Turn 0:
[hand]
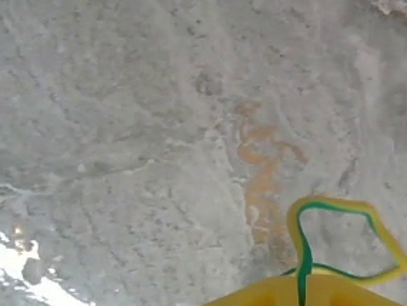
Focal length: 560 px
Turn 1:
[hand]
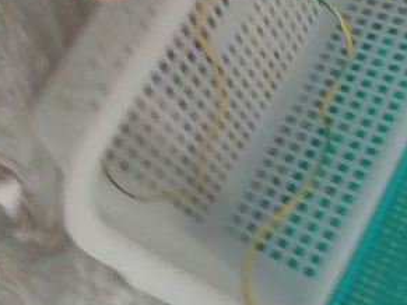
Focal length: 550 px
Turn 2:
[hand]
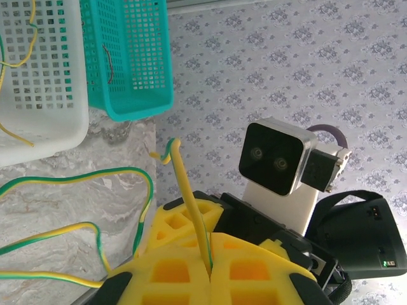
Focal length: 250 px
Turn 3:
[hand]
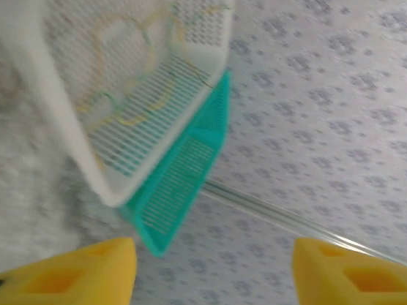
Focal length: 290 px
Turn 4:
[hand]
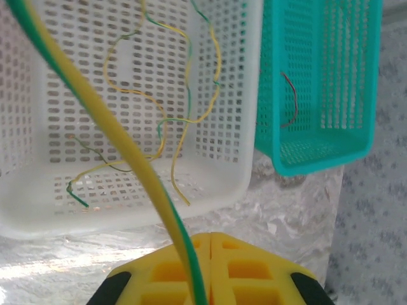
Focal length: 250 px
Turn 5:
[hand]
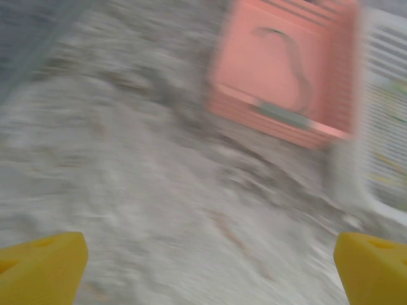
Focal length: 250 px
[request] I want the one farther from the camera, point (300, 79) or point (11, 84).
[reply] point (300, 79)
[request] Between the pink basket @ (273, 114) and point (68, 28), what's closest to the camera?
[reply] the pink basket @ (273, 114)
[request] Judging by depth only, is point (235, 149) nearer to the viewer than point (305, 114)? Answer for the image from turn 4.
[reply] yes
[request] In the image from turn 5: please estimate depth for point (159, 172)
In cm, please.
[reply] 34.2cm
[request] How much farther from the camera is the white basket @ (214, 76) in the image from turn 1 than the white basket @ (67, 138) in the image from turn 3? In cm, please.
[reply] 15.9cm
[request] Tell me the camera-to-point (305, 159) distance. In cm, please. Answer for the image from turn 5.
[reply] 39.9cm
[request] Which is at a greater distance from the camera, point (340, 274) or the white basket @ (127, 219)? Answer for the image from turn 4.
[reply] point (340, 274)
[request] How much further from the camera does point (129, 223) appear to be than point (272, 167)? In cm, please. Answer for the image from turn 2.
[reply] 46.0cm
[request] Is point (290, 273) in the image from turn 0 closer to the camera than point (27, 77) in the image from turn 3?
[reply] yes
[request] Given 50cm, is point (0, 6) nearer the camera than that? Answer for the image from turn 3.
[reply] yes
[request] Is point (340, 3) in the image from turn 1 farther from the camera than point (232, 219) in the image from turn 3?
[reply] no
